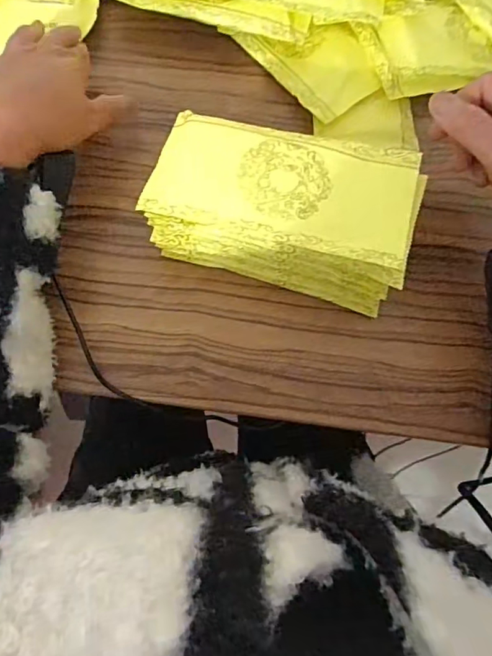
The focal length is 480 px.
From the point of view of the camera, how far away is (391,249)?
0.308 meters

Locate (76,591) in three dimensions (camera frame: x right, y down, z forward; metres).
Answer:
(-0.057, 0.088, 0.163)

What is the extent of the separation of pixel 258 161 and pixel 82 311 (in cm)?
17.2

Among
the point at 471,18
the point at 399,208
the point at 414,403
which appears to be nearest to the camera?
the point at 399,208

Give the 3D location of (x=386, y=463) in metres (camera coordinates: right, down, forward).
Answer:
(0.301, 0.292, 1.114)

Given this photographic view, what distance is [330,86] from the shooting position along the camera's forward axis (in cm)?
40.4

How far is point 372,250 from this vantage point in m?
0.309

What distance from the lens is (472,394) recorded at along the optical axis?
14.77 inches

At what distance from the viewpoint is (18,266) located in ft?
0.933

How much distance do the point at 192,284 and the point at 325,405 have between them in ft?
0.451

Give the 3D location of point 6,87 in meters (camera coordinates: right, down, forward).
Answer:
(-0.148, -0.149, 0.277)

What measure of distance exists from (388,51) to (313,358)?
26.3cm

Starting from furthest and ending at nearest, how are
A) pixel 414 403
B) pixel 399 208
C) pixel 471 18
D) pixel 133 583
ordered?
pixel 471 18 → pixel 414 403 → pixel 399 208 → pixel 133 583

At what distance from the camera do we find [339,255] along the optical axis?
0.312 metres

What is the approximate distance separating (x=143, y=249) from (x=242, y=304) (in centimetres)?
9.2

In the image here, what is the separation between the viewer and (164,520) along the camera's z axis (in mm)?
195

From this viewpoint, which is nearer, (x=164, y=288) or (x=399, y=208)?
(x=399, y=208)

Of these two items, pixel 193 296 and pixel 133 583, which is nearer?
pixel 133 583

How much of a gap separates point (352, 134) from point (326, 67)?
65 millimetres

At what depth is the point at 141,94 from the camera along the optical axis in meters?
0.414

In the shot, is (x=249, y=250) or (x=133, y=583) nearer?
(x=133, y=583)

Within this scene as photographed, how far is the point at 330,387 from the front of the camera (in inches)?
14.89

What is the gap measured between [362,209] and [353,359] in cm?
12.1
